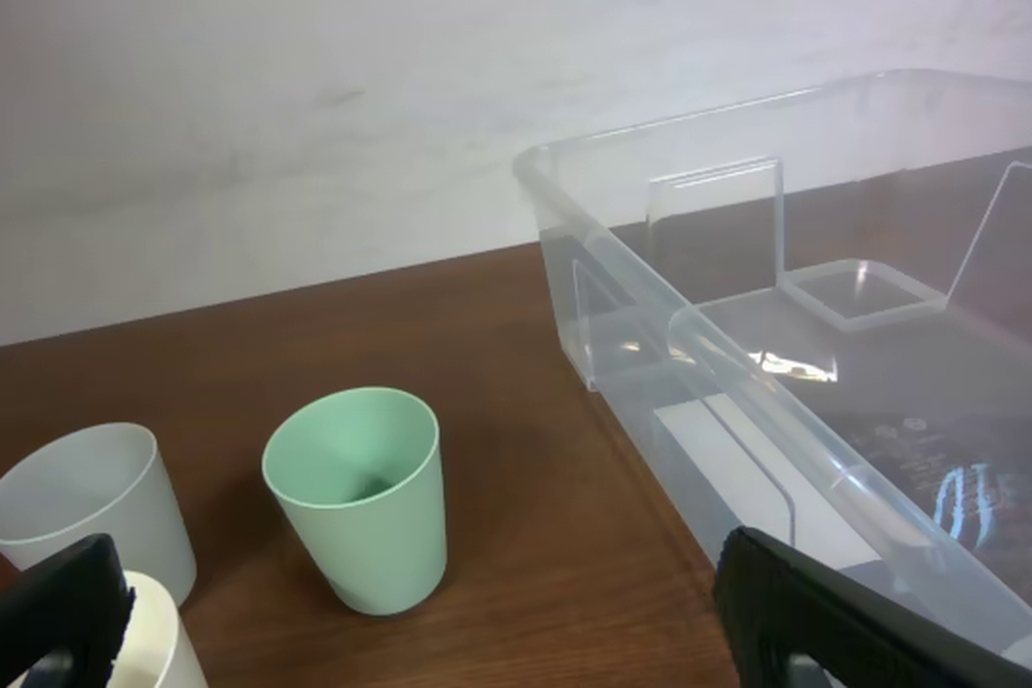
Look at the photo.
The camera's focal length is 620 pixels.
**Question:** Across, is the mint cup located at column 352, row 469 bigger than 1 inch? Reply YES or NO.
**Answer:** YES

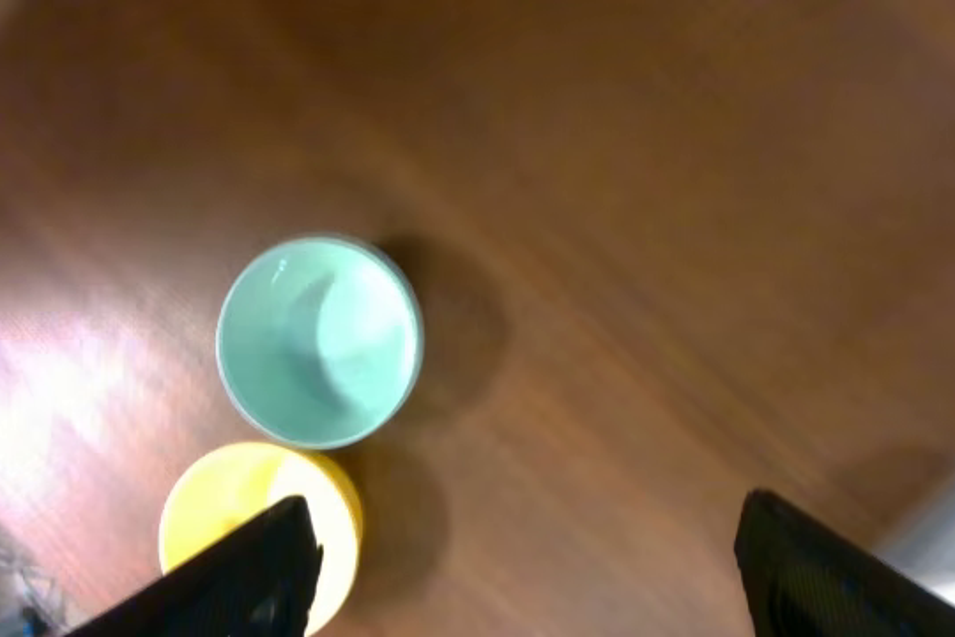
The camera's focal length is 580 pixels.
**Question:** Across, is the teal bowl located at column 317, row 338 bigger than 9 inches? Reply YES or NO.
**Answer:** NO

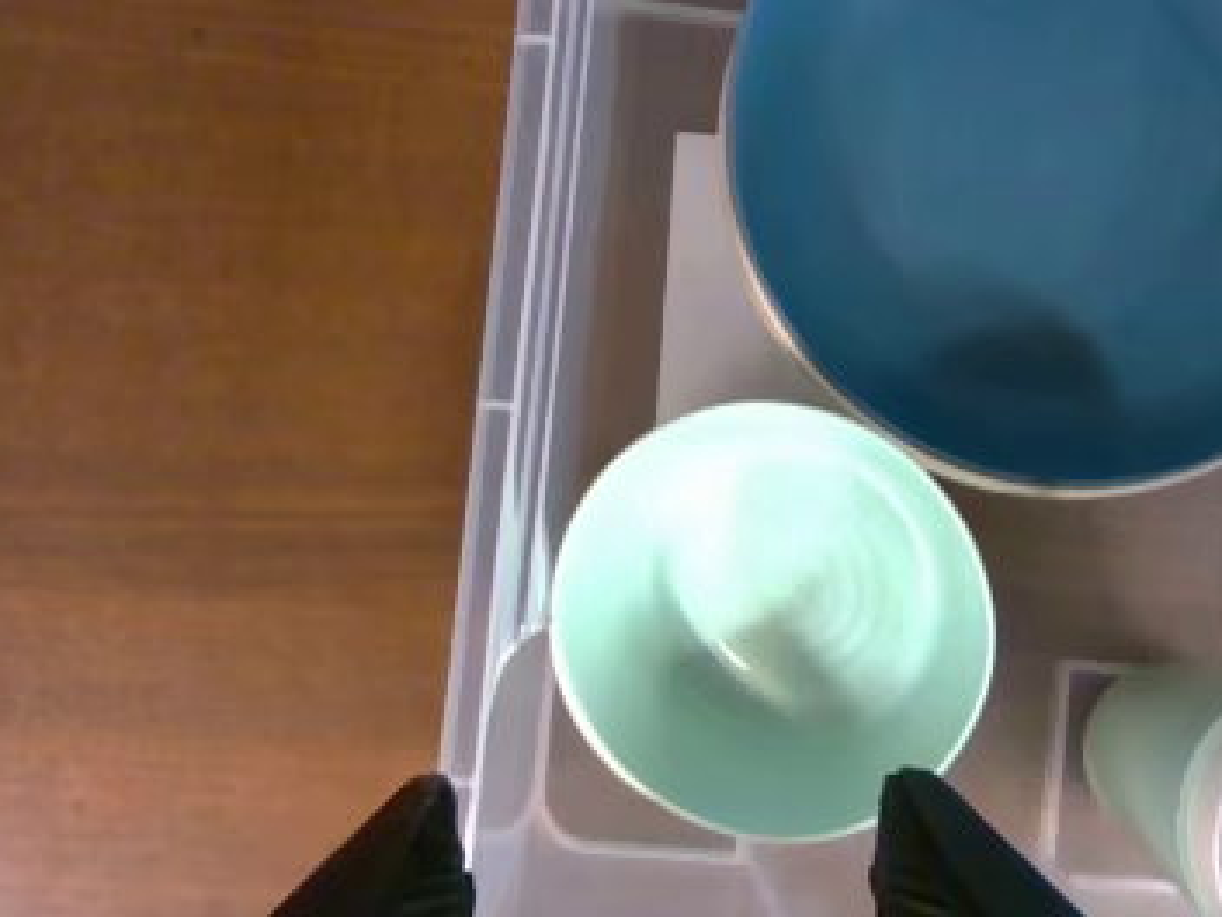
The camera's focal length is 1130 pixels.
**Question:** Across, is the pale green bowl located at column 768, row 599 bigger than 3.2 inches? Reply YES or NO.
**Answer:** YES

